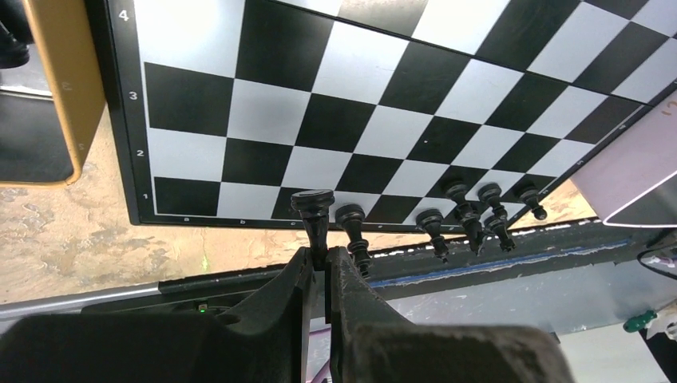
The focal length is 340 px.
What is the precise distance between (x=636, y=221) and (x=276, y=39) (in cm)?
28.6

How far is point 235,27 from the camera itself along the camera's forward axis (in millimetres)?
118

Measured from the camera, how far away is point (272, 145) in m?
0.17

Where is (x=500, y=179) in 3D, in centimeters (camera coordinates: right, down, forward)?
(10.4, -1.0, 22.7)

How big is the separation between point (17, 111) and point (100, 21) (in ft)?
0.21

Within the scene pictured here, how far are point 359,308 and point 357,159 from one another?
0.373ft

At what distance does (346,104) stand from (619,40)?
0.13 meters

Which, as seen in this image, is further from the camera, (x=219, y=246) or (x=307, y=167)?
(x=219, y=246)

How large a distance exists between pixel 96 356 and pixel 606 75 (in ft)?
0.72

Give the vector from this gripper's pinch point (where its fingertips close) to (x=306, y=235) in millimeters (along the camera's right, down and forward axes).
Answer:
(-22, 7, 121)

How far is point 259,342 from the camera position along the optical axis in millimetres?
42

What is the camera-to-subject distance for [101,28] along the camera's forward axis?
0.364 ft

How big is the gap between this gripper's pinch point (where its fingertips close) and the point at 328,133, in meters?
0.06

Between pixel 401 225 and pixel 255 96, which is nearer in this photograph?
pixel 255 96

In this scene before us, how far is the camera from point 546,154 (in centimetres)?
21.4

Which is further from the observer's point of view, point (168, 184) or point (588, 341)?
point (588, 341)

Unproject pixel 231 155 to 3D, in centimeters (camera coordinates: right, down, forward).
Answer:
(-5.4, -1.9, 16.5)

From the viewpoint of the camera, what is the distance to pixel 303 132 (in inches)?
6.38

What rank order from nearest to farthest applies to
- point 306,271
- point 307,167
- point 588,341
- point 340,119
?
point 306,271 → point 340,119 → point 307,167 → point 588,341

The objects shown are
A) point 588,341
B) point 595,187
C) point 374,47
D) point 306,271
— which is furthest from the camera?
point 588,341

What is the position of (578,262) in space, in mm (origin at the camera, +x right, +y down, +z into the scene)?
(293, 84, 424)

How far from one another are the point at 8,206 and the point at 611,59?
32.0 centimetres

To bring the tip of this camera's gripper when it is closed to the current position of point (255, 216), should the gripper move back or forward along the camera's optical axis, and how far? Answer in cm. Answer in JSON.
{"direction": "forward", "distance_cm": 6.0}

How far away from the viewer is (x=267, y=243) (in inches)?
10.56

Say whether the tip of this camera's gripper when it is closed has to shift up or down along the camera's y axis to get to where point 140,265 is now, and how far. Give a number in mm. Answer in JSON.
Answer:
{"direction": "down", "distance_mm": 28}

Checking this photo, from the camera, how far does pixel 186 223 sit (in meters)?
0.20

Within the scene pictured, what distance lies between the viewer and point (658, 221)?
263mm
